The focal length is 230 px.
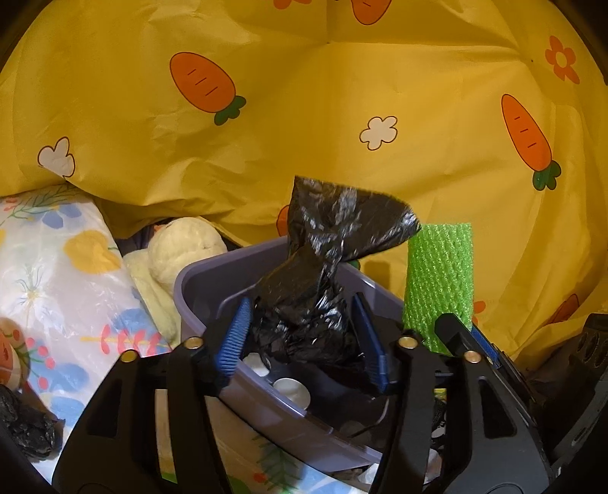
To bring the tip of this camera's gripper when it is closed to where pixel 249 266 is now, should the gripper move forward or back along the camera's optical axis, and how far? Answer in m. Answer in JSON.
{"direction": "forward", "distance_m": 0.116}

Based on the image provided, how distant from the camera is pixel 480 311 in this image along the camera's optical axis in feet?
1.022

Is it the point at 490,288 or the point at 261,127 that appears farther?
the point at 261,127

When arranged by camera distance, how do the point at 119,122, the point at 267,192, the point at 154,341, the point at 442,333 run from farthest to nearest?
the point at 267,192 > the point at 119,122 > the point at 154,341 > the point at 442,333

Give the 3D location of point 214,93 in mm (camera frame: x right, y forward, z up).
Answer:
(-142, 303, 243)

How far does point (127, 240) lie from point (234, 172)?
27.4 cm

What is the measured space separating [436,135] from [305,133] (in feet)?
0.753

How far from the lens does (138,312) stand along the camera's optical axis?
176 millimetres

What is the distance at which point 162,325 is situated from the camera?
252 mm

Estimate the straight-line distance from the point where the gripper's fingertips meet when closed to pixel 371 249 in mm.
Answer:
51

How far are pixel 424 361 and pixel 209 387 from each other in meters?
0.075

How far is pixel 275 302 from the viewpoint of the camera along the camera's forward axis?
0.384 feet

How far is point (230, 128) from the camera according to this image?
372 mm

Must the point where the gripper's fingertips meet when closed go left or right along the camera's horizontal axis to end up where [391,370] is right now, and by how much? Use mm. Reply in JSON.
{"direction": "right", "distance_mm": 32}

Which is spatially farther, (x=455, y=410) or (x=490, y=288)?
(x=490, y=288)

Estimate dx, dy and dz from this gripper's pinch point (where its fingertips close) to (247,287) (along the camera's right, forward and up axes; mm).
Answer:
(-64, 141, -20)

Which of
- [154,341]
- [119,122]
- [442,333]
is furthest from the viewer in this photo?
[119,122]

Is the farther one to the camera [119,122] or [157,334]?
[119,122]

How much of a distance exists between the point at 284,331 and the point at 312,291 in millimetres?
27

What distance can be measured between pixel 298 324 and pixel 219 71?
1.231ft

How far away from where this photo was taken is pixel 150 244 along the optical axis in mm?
296

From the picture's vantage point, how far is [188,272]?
0.530ft

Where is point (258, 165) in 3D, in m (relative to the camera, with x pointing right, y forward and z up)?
(-0.085, 0.439, 0.153)

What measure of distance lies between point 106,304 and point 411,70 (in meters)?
0.518

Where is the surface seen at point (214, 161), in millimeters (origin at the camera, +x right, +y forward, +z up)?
(-166, 402, 154)

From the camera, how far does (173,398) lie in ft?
0.161

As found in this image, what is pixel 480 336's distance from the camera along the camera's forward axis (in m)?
0.120
